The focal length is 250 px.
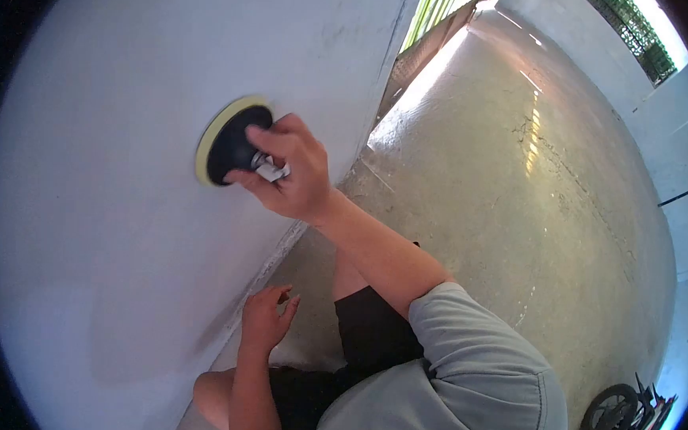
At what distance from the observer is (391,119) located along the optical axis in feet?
3.15

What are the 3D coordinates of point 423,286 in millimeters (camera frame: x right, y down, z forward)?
(111, 99, 320)

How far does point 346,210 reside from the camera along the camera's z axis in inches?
11.70

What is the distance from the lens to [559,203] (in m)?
0.94

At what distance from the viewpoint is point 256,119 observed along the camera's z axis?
200mm

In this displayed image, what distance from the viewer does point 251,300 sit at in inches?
15.61

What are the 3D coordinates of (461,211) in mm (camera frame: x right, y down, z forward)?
(449, -19, 865)

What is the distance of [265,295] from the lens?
0.40 m

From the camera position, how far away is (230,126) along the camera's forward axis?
0.18m

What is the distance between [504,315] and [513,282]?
0.15 metres

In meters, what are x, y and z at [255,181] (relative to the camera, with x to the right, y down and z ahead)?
(-0.083, -0.032, 0.219)

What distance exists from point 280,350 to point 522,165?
132.8 centimetres

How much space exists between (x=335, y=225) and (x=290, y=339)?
573 mm

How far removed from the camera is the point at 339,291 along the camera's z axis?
0.42 metres

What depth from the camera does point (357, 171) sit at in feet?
2.86
